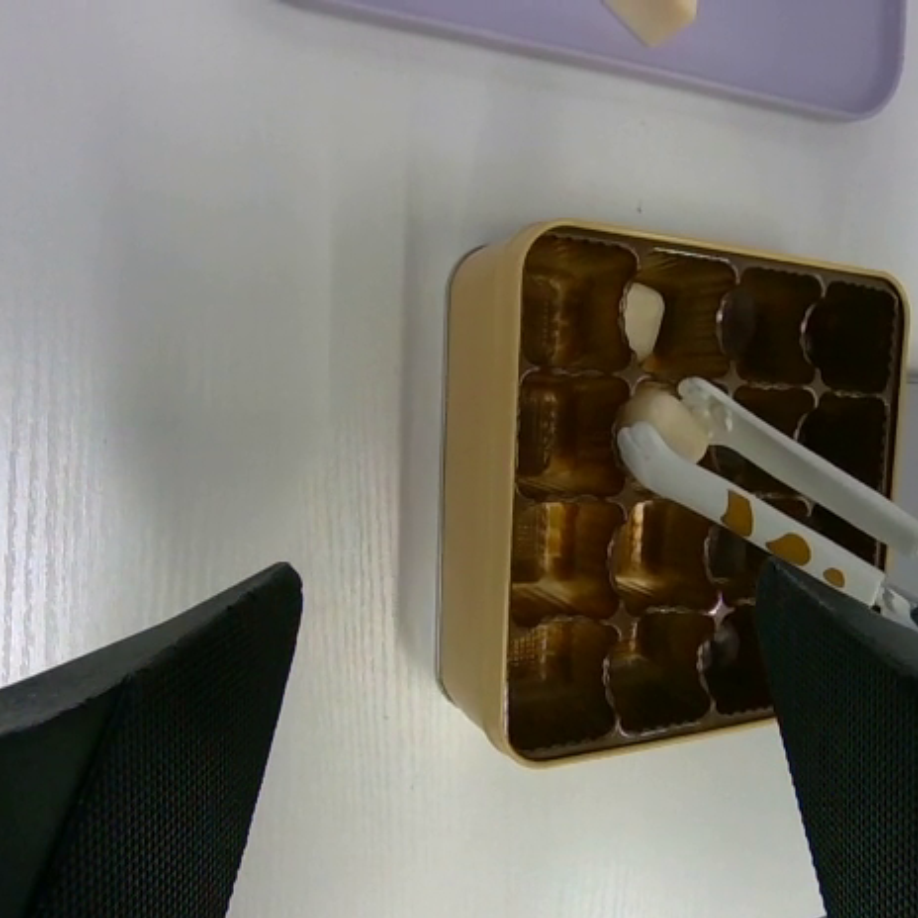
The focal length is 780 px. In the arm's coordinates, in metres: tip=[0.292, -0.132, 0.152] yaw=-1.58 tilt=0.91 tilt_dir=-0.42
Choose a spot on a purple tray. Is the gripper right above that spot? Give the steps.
Purple tray: at (824, 58)
Where the gripper would land: (342, 505)
Offset right in the picture: about 0.222 m
Offset up in the picture: about 0.197 m
Picture right, in the arm's axes = (cos(yaw), sin(yaw)) = (cos(-1.58), sin(-1.58)) = (-0.009, -1.000)
Picture up, in the arm's axes = (-sin(yaw), cos(yaw)) = (1.000, -0.009)
Move = offset right * picture right + offset up * picture up = 0.222 * (-0.009, -1.000) + 0.197 * (1.000, -0.009) = (0.195, -0.224) m
Goal = tip + move = (0.292, -0.132) + (0.195, -0.224) = (0.487, -0.356) m
Length of the move = sqrt(0.195^2 + (-0.224)^2) = 0.297 m
Lined up (within 0.02 m)? 0.297 >= 0.02, so no
